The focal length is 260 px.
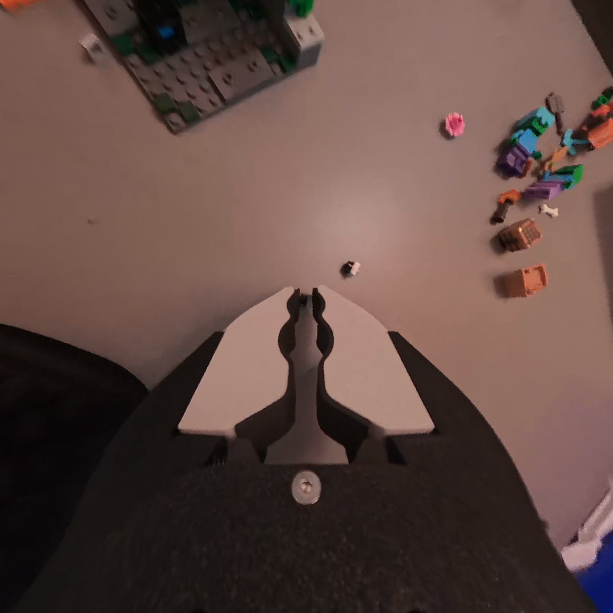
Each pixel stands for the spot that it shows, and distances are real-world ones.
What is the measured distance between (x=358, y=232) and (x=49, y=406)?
0.177m

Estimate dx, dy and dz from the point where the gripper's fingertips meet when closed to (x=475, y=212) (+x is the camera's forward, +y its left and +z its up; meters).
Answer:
(0.039, -0.120, 0.058)

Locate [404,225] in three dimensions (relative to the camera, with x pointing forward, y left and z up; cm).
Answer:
(17.0, -6.5, 5.3)

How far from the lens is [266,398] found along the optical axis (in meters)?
0.071

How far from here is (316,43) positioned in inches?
5.55

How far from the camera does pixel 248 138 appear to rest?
0.483ft

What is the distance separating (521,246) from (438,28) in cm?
15.9

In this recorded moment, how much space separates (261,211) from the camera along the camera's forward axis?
0.149 m

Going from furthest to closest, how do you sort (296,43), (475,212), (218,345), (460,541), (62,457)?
(475,212)
(296,43)
(62,457)
(218,345)
(460,541)

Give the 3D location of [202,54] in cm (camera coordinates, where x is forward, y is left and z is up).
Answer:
(13.7, 5.5, 13.4)

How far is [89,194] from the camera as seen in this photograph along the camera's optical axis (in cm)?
12.9

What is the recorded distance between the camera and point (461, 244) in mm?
180

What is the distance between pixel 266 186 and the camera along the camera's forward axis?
0.491ft

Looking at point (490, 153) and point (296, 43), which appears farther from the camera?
point (490, 153)

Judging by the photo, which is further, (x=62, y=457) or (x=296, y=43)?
(x=296, y=43)

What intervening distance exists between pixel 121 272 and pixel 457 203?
0.213m

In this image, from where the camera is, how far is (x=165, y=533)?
1.72 inches

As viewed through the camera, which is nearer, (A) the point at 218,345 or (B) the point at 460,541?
(B) the point at 460,541

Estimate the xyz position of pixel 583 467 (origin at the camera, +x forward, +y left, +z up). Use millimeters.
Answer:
(209, -226, -131)

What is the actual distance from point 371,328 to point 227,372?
0.175ft

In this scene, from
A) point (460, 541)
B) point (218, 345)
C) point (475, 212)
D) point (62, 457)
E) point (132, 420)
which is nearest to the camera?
point (460, 541)

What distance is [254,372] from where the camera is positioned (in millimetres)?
79

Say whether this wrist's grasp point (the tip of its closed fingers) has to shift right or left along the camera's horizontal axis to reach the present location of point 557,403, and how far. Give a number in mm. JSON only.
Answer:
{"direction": "right", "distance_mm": 197}

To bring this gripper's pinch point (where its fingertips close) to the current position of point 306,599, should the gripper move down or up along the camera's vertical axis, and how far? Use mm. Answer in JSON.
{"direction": "down", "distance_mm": 52}

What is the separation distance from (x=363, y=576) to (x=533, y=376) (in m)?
0.227

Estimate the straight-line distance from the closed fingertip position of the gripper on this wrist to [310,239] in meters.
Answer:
0.034

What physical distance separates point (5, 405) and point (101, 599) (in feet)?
0.382
